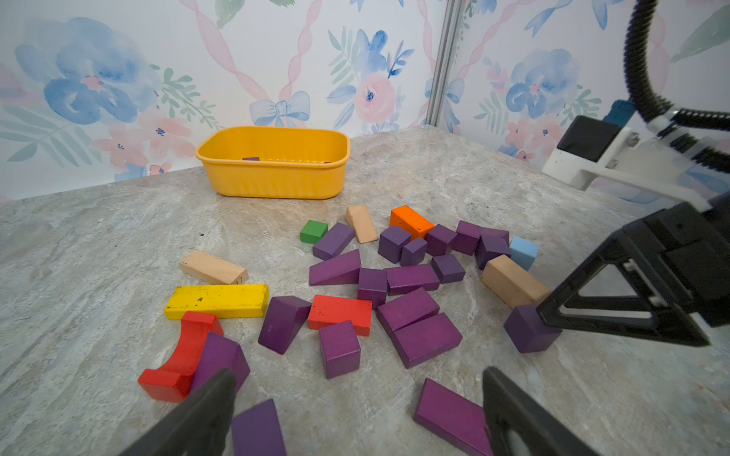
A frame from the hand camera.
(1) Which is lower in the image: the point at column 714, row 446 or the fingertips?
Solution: the point at column 714, row 446
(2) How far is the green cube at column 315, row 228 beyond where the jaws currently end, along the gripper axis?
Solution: 248 mm
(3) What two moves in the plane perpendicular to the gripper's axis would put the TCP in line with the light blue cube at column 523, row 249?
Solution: 202 mm right and 73 mm down
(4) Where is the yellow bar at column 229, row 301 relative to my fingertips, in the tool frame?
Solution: 128 mm left, 83 mm down and 133 mm forward
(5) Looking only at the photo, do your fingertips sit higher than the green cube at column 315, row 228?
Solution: no
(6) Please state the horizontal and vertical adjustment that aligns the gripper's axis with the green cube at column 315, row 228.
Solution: 60 mm left and 66 mm down
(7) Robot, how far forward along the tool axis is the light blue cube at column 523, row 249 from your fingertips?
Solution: 210 mm
